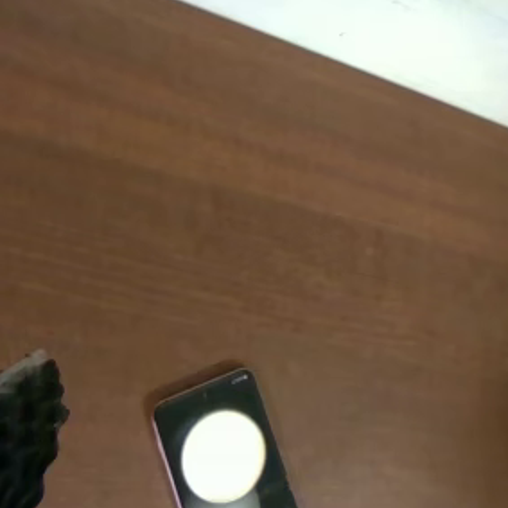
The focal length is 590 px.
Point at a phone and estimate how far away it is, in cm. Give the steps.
Position in the image: (210, 420)
Edge pixels: (168, 474), (274, 440)
Span in the image = √((274 - 168)² + (474 - 440)²) = 111 px
Physical span ≈ 7.2 cm
Depth = focal length × physical span / span in the image = 590 × 7.2 / 111 = 38.3 cm
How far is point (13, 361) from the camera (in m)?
0.35
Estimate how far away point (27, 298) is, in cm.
36.2
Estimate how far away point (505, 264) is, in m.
0.56
